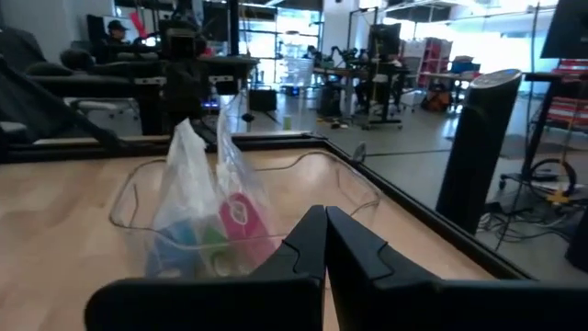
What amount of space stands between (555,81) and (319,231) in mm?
2922

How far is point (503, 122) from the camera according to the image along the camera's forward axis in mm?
862

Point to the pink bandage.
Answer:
[241, 221]

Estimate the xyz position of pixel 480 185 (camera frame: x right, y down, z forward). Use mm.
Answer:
(591, 59, 948)

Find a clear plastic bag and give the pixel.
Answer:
[197,175]

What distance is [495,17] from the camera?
4.814 m

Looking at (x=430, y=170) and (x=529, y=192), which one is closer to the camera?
(x=529, y=192)

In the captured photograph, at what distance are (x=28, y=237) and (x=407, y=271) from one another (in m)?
0.489

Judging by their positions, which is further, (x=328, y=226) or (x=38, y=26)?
(x=38, y=26)

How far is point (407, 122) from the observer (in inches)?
207.25

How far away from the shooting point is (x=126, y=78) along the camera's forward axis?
101.1 cm

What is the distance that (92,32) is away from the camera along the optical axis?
4799 millimetres

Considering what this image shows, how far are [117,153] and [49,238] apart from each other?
1.078 ft

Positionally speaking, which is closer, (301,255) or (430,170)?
(301,255)

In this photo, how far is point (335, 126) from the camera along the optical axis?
15.811ft

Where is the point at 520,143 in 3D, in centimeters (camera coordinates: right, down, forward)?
(295.1, -30.3, 388.7)

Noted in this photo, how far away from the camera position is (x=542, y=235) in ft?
6.348

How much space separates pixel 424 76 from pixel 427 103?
1.918 ft

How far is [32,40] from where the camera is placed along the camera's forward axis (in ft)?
5.702
